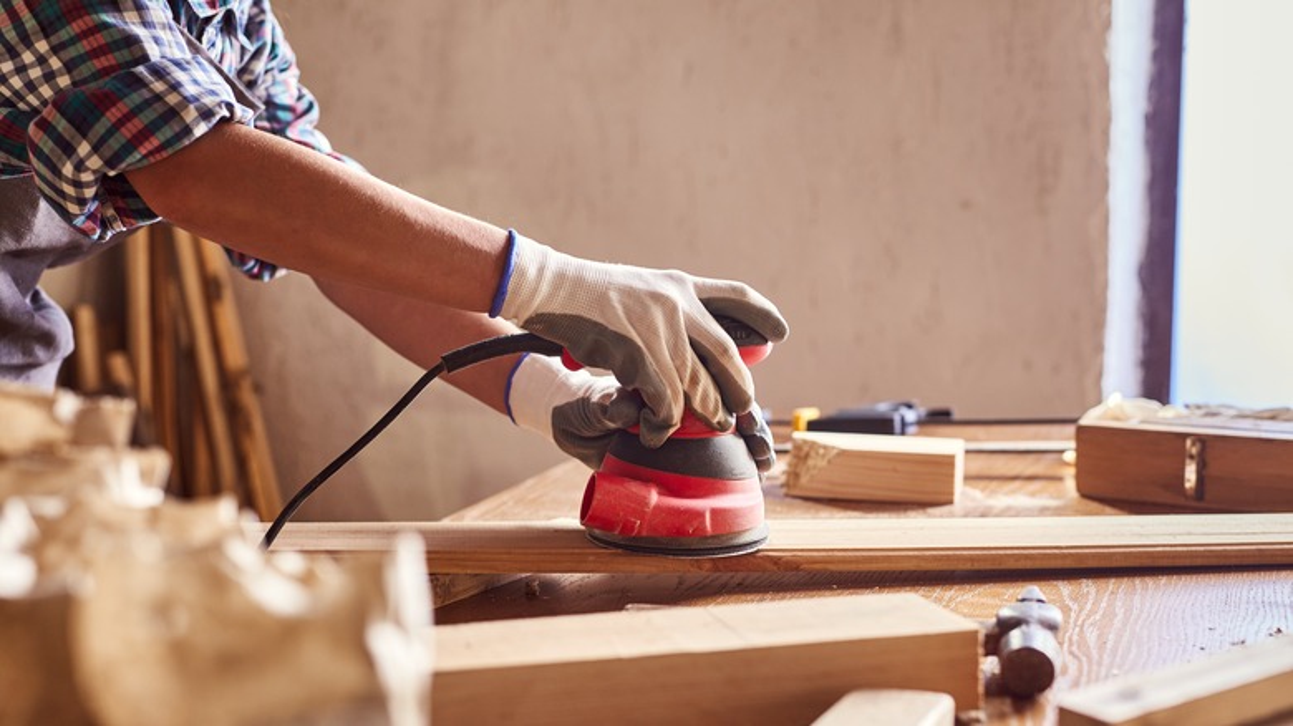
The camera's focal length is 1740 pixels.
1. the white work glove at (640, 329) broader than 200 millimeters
No
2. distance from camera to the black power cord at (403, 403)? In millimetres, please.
1193
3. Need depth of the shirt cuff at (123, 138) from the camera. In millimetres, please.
1089
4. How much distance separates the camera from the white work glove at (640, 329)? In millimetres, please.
1144
